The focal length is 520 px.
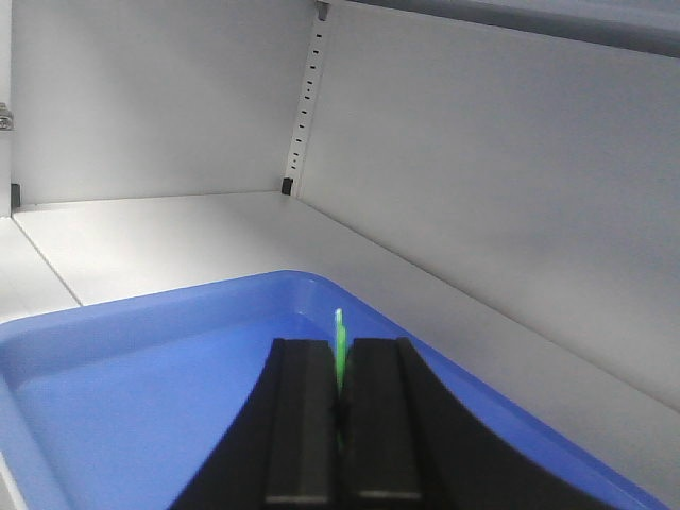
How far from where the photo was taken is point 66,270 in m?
0.43

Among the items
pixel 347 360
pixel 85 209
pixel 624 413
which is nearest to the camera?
pixel 347 360

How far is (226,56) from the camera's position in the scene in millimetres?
613

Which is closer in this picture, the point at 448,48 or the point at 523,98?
the point at 523,98

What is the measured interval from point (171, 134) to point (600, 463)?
1.713ft

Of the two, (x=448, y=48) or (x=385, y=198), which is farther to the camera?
(x=385, y=198)

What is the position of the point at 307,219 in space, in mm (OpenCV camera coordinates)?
(-41, -25, 673)

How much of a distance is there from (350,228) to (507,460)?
0.61 m

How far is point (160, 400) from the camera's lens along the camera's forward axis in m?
0.31

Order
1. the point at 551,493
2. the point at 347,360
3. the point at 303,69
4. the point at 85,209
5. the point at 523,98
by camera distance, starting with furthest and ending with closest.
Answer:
the point at 303,69
the point at 85,209
the point at 523,98
the point at 347,360
the point at 551,493

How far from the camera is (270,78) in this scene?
66.8cm

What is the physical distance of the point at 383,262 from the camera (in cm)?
59.1

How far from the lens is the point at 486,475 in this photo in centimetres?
7.3

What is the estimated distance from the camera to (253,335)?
39.3cm

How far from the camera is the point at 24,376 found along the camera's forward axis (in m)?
0.29

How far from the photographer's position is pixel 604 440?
1.231 feet

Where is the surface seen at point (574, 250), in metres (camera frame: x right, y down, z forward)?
(0.216, 0.010, 0.485)

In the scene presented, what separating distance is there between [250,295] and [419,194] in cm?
27.0

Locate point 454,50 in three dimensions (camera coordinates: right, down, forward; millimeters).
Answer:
(120, -198, 551)

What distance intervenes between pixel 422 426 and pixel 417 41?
56.0 cm

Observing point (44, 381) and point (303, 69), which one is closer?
point (44, 381)

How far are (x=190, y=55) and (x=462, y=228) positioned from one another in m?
0.35

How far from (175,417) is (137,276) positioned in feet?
0.59
